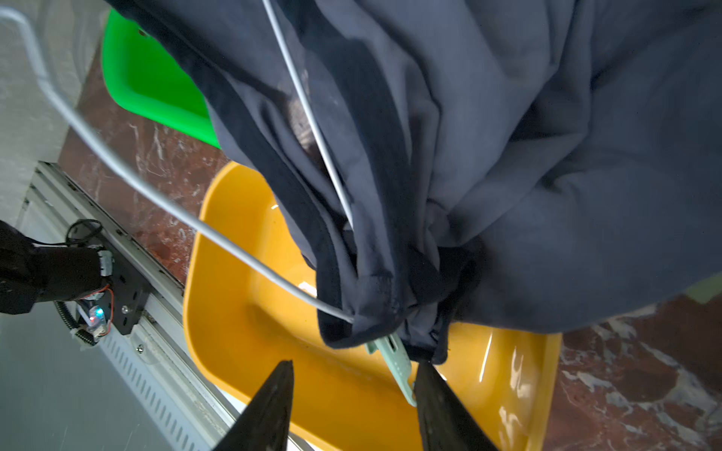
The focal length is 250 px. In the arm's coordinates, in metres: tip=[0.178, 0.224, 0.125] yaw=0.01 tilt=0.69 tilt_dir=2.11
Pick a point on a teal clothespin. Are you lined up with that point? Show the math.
Teal clothespin: at (394, 359)
Going straight down, the gripper lands at: (392, 332)
Offset right in the picture ≈ 0.000 m
Offset up in the picture ≈ -0.015 m
Picture right, in the arm's axes = (cos(yaw), sin(yaw)) = (cos(0.01), sin(0.01)) = (1.000, 0.010)
Picture up, in the arm's axes = (-sin(yaw), cos(yaw)) = (-0.010, 1.000)
Move = offset right × picture right + offset up × picture up = 0.000 × (1.000, 0.010) + (-0.015) × (-0.010, 1.000) = (0.000, -0.015) m
Goal = tip + move = (0.178, 0.224) + (0.000, -0.015) = (0.178, 0.209) m
Length of the move = √(0.000² + (-0.015)²) = 0.015 m
Lined up (within 0.02 m)? 0.015 < 0.02, so yes
